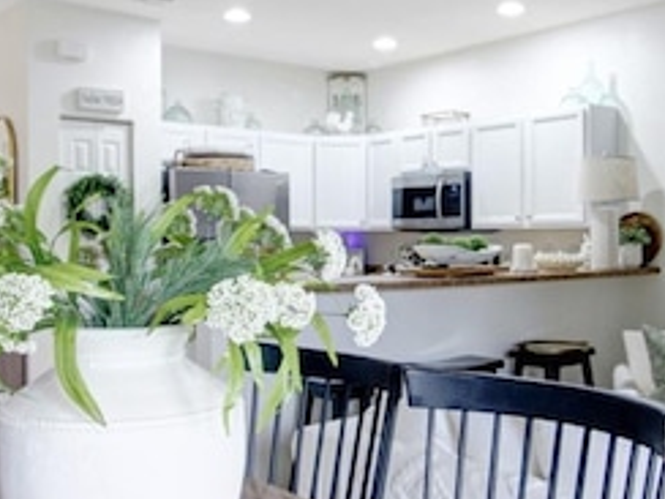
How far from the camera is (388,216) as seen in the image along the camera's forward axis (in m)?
6.96

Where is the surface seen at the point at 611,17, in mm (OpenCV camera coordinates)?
(1873, -1545, 5683)

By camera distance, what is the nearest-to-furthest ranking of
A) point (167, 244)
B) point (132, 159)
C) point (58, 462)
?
1. point (58, 462)
2. point (167, 244)
3. point (132, 159)

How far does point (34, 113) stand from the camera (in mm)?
5213

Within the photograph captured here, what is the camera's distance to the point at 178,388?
3.47 feet

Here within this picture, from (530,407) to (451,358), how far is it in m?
2.95

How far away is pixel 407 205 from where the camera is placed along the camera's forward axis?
6582mm

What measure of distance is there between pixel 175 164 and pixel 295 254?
16.0 ft

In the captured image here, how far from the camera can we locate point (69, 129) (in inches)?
212

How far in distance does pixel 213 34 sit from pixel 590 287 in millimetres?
3121

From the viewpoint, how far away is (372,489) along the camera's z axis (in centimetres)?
164

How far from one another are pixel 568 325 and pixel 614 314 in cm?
50

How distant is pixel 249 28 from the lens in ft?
19.6

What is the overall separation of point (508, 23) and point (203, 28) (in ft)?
6.86

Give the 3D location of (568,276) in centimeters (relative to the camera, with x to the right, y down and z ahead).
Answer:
(133, 15, 480)

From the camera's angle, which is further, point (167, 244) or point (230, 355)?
point (167, 244)

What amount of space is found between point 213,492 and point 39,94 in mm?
4632

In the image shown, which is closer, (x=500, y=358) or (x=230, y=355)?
(x=230, y=355)

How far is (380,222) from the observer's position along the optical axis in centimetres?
702

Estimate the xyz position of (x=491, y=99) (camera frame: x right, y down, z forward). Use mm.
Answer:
(1221, -1135, 6509)

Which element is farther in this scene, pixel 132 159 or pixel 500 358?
pixel 132 159

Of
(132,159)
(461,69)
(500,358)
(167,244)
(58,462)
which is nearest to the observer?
(58,462)

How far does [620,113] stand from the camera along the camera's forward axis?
223 inches
